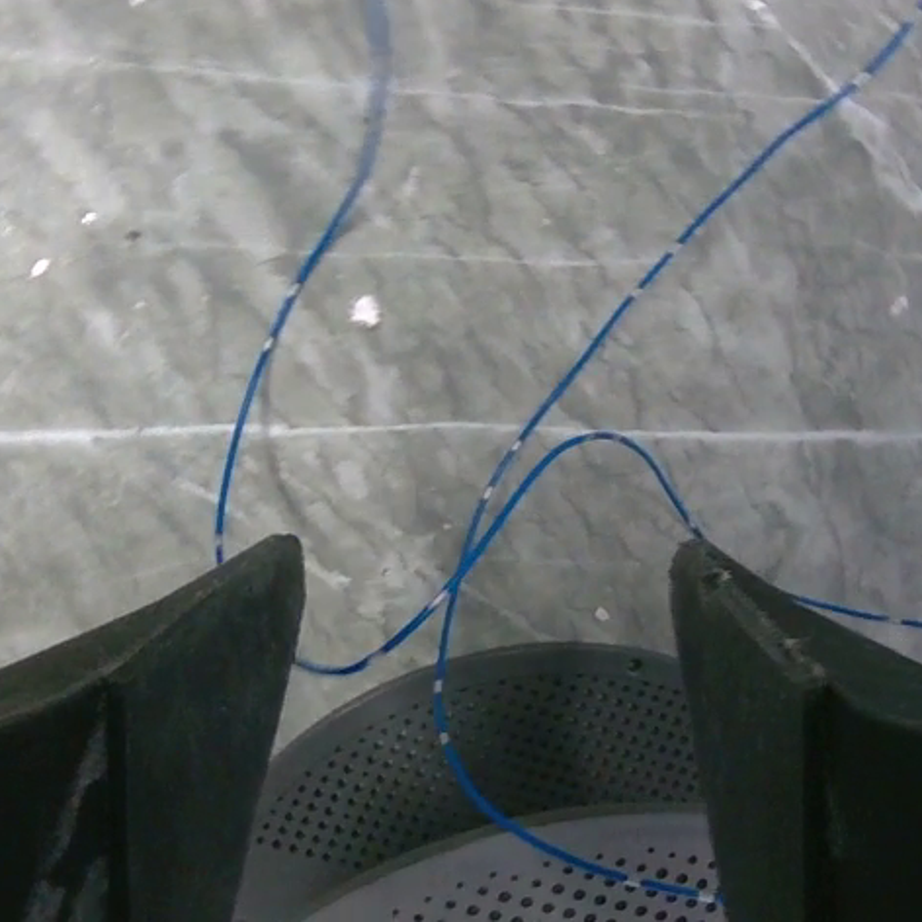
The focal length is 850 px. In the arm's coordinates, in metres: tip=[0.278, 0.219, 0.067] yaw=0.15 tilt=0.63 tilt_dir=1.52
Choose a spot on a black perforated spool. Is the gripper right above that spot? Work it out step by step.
Black perforated spool: pixel (569, 712)
Where the gripper would land: (462, 466)
Offset right in the image: about 0.026 m
Offset up in the image: about -0.068 m
Image right, in the arm's axes = (cos(yaw), sin(yaw)) = (cos(0.15), sin(0.15)) = (0.989, 0.149)
Image up, in the arm's axes = (-sin(yaw), cos(yaw)) = (-0.149, 0.989)
Move = offset right * image right + offset up * image up = 0.026 * (0.989, 0.149) + (-0.068) * (-0.149, 0.989) = (0.036, -0.063) m
Target = tip + move = (0.278, 0.219) + (0.036, -0.063) = (0.314, 0.156) m
Distance to move = sqrt(0.036^2 + (-0.063)^2) = 0.073 m
Lined up (within 0.02 m)? 0.073 >= 0.02, so no
